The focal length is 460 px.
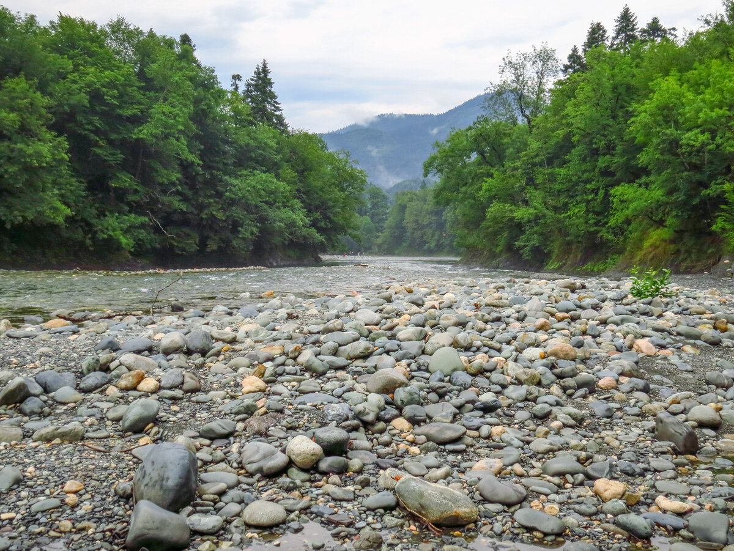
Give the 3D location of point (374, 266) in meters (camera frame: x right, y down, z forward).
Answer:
(0.45, -0.58, 29.17)

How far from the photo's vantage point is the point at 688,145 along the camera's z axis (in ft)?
48.0

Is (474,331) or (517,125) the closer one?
(474,331)

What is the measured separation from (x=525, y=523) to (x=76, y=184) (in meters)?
21.9

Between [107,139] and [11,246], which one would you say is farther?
[107,139]

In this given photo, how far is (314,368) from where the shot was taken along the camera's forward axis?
4.27 meters

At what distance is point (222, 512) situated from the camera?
2.38m

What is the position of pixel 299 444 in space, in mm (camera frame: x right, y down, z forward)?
(-420, 1050, 2859)

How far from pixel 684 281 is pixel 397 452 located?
41.4 feet

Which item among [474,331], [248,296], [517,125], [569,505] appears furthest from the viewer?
[517,125]

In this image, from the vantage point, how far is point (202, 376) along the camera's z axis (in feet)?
13.8

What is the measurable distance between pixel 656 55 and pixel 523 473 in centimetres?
2257

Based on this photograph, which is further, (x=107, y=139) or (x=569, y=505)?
(x=107, y=139)

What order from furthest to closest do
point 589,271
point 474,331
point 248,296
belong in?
point 589,271, point 248,296, point 474,331

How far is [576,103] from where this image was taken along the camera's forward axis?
72.3ft

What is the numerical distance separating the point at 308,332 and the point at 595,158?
21.0 meters

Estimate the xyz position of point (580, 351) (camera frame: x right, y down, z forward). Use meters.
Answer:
(2.15, 0.77, 4.62)

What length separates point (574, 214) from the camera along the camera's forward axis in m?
21.8

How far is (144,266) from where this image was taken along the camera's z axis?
2283cm

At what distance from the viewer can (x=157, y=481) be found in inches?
93.4

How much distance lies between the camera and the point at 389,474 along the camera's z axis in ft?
8.92

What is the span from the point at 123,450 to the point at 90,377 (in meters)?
1.23

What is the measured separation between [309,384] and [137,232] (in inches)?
833
